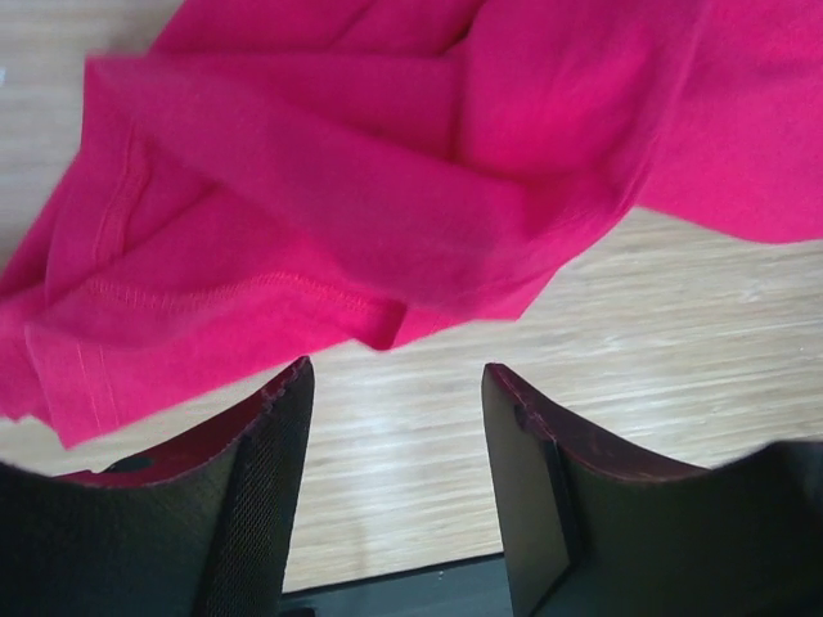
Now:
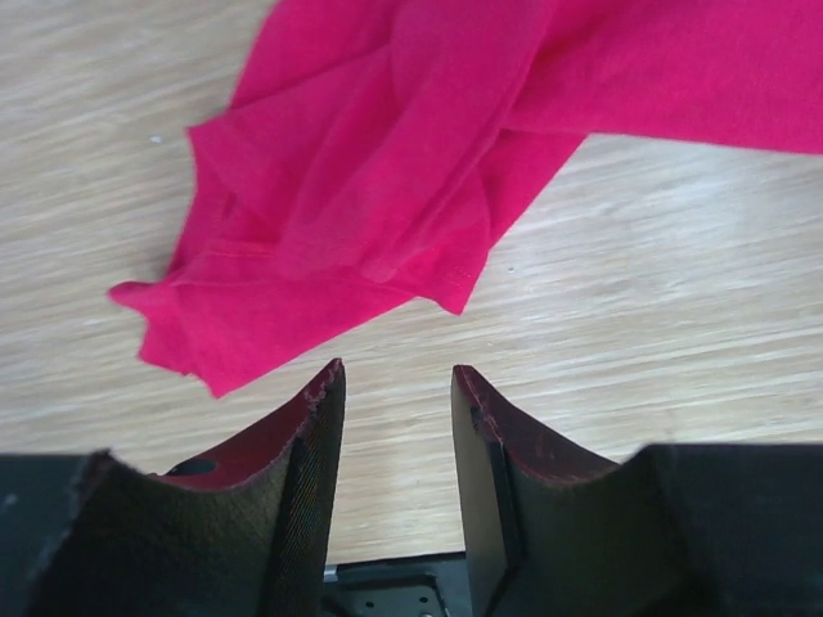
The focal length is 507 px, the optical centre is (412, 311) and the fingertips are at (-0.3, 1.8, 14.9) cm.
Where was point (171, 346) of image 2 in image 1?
[3, 383]
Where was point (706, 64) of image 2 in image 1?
[717, 154]
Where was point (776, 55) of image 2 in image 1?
[766, 159]
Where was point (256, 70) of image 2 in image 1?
[204, 14]
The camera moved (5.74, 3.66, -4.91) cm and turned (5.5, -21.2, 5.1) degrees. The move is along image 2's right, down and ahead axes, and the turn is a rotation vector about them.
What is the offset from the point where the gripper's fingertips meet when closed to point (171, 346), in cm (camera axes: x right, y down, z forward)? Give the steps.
Same point in image 1: (3, 383)
Lens distortion: small
Without the rotation = (3, 383) rotated by (-5.5, 21.2, -5.1) degrees = (254, 439)
Disparity in y = 439 - 346 = 93 px
Pixels from centre = 439 - 311 = 128 px
Depth = (focal length * move down - pixels from centre * move ahead) / disparity = (507 * 3.66 - 128 * (-4.91)) / 93 = (1855.62 - (-628.48)) / 93 = 2484.1 / 93 = 26.7 cm
Right of the camera ≈ -12.9 cm
Down from the camera ≈ 1.9 cm
Offset = (right, down, depth) - fingertips = (-12.9, 1.9, 26.7) - (-0.3, 1.8, 14.9) = (-12.6, 0.1, 11.8) cm
If I closed now, would that point be between the fingertips? no
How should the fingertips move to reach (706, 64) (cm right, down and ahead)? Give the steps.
Same point in image 1: (717, 154)
Lens distortion: small
Without the rotation = (717, 154) rotated by (-5.5, 21.2, -5.1) degrees = (1024, 113)
Disparity in x = 1024 - 706 = 318 px
Pixels from centre = 1024 - 412 = 612 px
Depth = (focal length * move right - pixels from centre * move ahead) / disparity = (507 * 5.74 - 612 * (-4.91)) / 318 = (2910.18 - (-3004.92)) / 318 = 5915.1 / 318 = 18.6 cm
Right of the camera ≈ 11.0 cm
Down from the camera ≈ -9.2 cm
Offset = (right, down, depth) - fingertips = (11.0, -9.2, 18.6) - (-0.3, 1.8, 14.9) = (11.3, -11.0, 3.7) cm
If I closed now, would that point be between the fingertips? no
